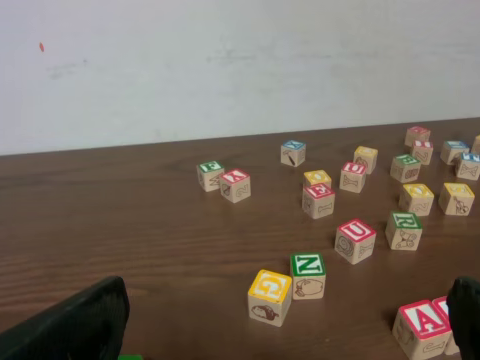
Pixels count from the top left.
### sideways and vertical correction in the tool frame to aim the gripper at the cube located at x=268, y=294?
1.3 cm to the left; 12.9 cm down.

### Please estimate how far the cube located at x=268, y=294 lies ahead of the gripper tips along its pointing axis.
~12.6 cm.

